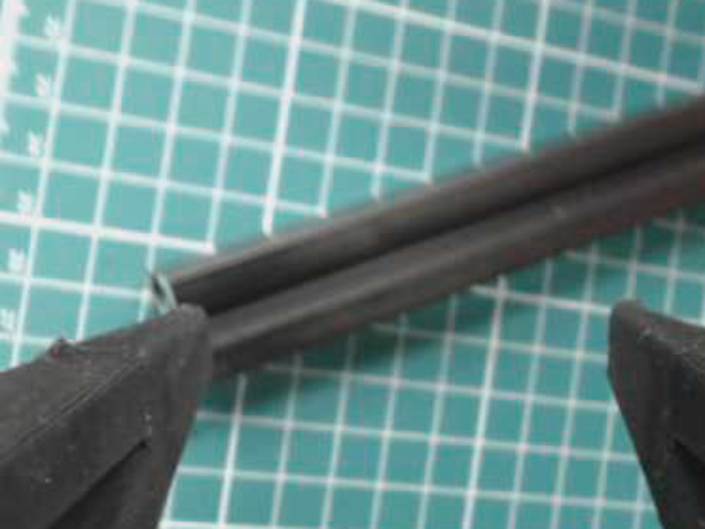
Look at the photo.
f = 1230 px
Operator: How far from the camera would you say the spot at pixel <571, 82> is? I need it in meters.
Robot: ~0.244 meters
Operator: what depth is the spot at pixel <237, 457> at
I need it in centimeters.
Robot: ~22.2 centimeters
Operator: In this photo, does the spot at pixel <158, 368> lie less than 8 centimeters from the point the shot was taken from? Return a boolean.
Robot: false
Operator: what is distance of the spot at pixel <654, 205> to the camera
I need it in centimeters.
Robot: ~23.1 centimeters
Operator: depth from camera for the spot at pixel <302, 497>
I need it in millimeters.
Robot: ~227 millimeters
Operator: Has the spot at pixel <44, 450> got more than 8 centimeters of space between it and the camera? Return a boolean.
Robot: true
